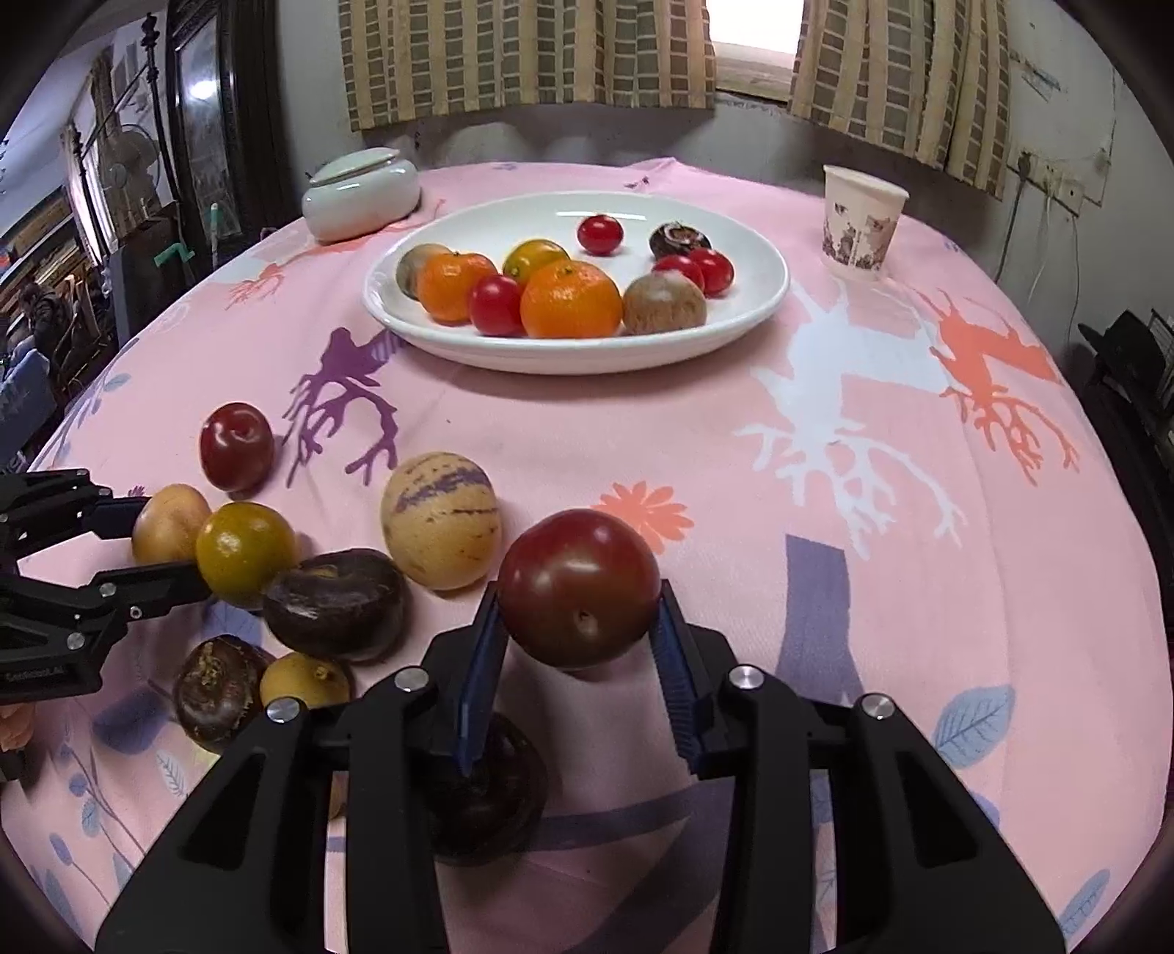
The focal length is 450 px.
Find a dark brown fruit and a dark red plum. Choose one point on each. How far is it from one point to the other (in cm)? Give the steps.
Dark brown fruit: at (485, 793), depth ≈ 8.3 cm
Dark red plum: at (580, 588), depth ≈ 9.7 cm
Difference across the image ≈ 5.2 cm
Depth difference = 9.7 − 8.3 = 1.4 cm
Total distance = √(difference across the image² + depth difference²) = √(5.2² + 1.4²) = 5.4 cm
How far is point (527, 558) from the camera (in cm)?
10.3
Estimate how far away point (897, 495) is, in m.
0.149
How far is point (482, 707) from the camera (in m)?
0.077
